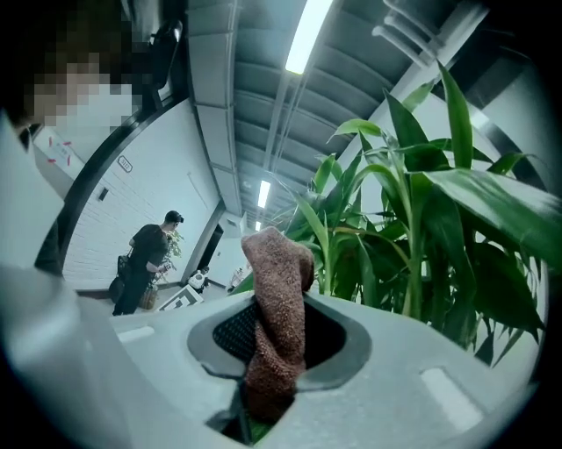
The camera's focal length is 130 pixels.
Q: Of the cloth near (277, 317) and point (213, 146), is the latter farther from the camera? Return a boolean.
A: true
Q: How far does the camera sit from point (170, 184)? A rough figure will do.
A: Point (170, 184) is at a depth of 195 centimeters.
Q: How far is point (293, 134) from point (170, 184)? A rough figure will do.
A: A string stretched from point (293, 134) to point (170, 184) would measure 233 centimeters.
